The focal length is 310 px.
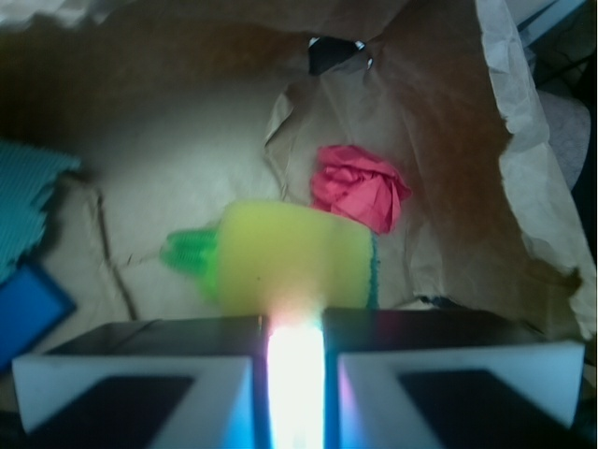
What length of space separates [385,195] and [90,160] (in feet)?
0.510

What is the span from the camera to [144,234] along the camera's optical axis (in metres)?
0.167

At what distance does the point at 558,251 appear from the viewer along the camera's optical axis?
0.276 ft

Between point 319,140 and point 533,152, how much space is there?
11.2cm

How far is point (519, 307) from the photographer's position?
121 mm

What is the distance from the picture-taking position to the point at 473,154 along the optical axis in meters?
0.134

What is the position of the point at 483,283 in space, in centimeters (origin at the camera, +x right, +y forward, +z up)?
(9.5, 14.3, -2.7)

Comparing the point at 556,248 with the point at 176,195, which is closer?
the point at 556,248

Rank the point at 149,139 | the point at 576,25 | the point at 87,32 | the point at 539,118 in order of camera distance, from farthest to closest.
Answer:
the point at 576,25 > the point at 149,139 > the point at 87,32 > the point at 539,118

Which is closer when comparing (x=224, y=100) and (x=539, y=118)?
(x=539, y=118)

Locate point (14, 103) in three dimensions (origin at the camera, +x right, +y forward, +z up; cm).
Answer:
(-12.3, 12.8, 5.7)

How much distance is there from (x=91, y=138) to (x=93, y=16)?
96 millimetres

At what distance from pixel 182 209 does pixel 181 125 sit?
47mm

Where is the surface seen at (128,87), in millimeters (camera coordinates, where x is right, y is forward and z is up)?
(-79, 151, 71)

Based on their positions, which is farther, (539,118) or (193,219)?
(193,219)

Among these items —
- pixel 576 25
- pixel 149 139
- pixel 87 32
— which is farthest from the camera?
pixel 576 25

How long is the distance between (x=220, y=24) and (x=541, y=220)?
15.3cm

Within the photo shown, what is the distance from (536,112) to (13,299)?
21.9 cm

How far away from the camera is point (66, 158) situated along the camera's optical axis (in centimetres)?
13.2

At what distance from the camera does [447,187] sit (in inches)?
6.28

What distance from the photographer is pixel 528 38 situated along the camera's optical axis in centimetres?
39.1

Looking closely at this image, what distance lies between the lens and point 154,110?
0.166 m

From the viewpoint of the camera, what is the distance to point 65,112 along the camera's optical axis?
14.5 cm
